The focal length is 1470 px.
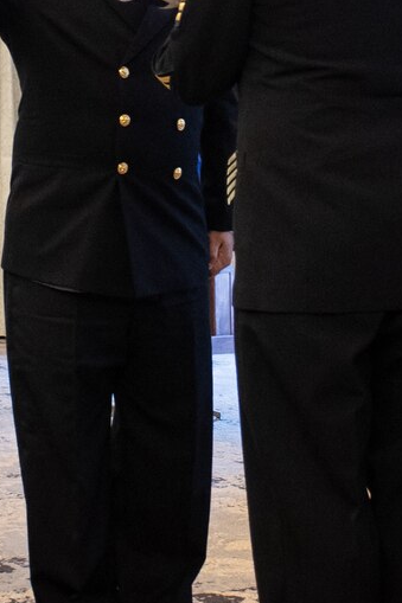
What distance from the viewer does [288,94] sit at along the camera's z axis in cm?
194

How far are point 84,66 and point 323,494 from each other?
98 centimetres

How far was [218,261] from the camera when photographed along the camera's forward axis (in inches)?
112

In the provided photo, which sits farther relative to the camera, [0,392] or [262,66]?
[0,392]

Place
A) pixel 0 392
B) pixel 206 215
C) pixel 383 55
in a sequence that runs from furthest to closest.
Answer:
pixel 0 392
pixel 206 215
pixel 383 55

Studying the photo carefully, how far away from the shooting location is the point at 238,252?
203 cm

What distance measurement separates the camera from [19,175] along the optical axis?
2631 millimetres

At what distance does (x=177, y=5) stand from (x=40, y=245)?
482 mm

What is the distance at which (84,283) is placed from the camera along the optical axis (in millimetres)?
2504

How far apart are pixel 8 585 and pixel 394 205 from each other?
1.66 meters

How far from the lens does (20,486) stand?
437cm

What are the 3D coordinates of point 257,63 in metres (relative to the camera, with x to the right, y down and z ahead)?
(0.08, -0.32, 1.97)

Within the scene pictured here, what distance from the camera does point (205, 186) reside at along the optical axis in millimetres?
2782

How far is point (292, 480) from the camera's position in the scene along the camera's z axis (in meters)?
1.96

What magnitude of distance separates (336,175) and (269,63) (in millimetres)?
182

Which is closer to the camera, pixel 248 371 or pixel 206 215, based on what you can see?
pixel 248 371

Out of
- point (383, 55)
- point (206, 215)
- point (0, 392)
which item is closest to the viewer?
point (383, 55)

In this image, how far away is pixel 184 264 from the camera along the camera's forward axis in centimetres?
260

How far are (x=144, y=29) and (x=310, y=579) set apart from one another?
106 centimetres

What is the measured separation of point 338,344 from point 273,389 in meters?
0.12

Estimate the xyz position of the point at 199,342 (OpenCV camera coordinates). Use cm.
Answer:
(0, 7, 264)

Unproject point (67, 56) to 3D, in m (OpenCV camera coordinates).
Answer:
(-0.24, -0.43, 2.57)

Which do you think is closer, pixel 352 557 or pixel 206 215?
pixel 352 557
